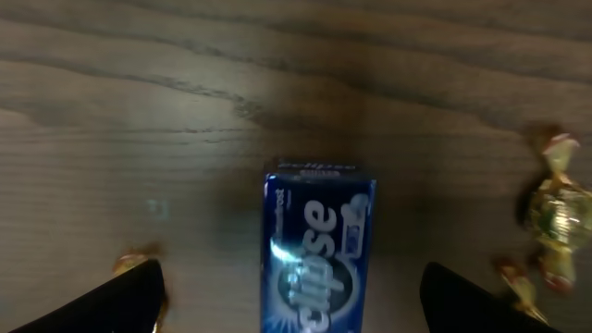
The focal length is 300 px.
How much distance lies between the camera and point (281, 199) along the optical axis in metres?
0.100

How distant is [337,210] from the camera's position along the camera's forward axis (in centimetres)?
10.0

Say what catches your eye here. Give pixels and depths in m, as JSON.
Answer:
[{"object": "blue candy packet", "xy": [315, 245], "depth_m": 0.102}]

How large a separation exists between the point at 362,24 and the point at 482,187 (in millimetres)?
80

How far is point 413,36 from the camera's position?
11.2 centimetres

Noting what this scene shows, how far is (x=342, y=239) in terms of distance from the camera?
10.1 cm

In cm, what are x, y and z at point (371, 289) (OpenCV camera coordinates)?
(3.4, 5.3, 13.3)

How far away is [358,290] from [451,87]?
0.274ft

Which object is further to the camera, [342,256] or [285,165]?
[285,165]

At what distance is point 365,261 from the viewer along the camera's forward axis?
105mm

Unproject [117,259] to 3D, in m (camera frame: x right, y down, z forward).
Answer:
(-0.078, 0.040, 0.133)

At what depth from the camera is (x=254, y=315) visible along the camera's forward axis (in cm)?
13.7

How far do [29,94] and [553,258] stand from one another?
0.218 metres

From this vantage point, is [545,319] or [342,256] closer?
[342,256]

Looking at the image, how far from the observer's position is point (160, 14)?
0.112 m

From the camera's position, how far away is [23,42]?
11.6cm

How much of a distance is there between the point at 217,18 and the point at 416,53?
0.075 meters
